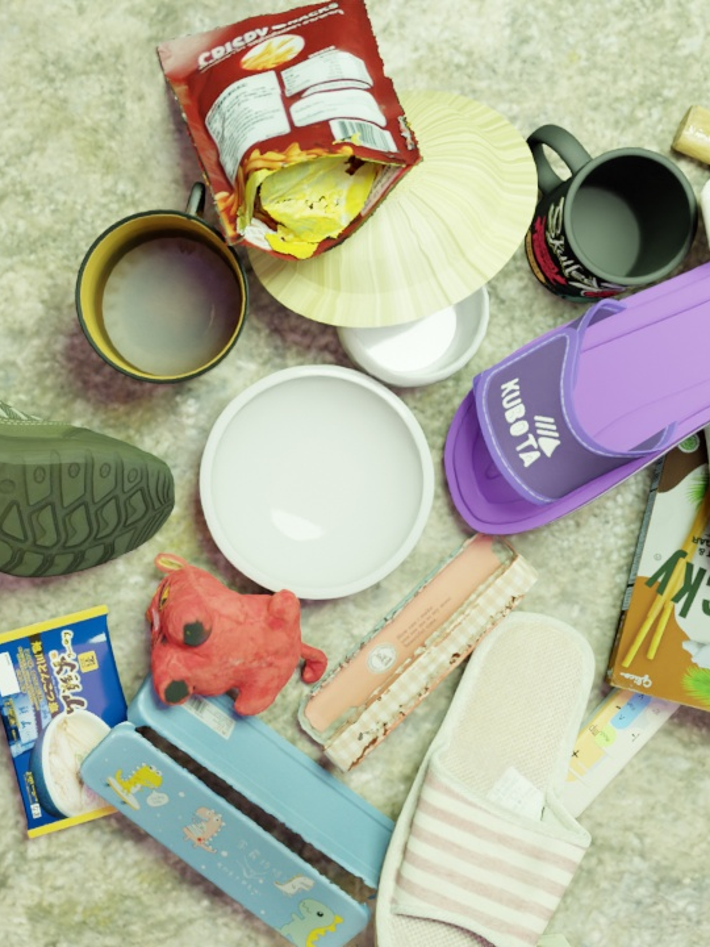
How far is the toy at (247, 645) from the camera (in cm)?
78.1
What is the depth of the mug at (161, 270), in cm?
75.0
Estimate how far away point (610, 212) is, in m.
0.722
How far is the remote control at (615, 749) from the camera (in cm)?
82.0
